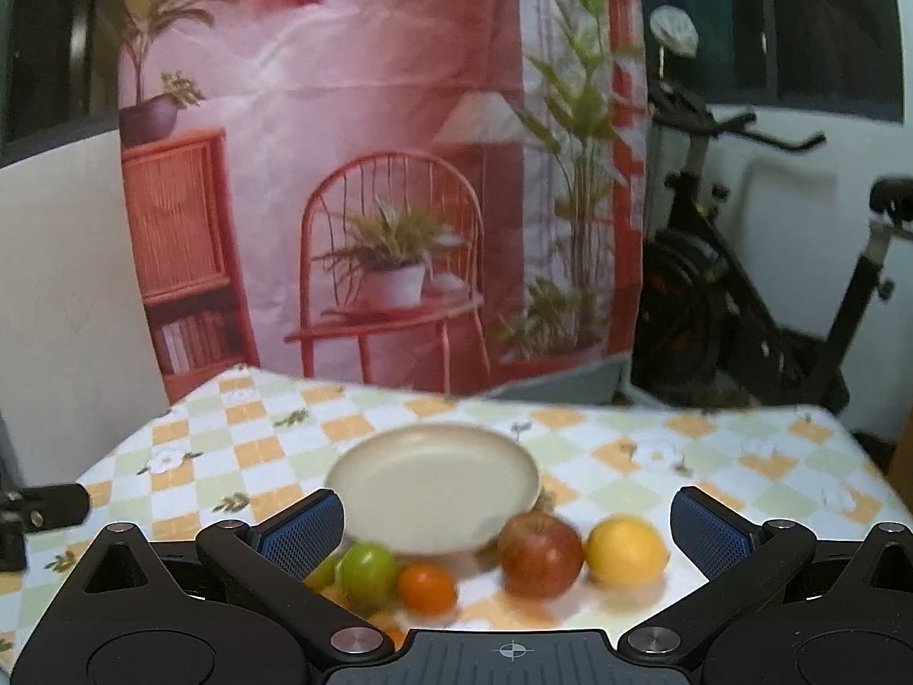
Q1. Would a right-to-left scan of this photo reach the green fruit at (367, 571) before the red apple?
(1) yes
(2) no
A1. (2)

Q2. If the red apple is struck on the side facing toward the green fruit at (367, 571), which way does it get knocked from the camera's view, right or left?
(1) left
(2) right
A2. (2)

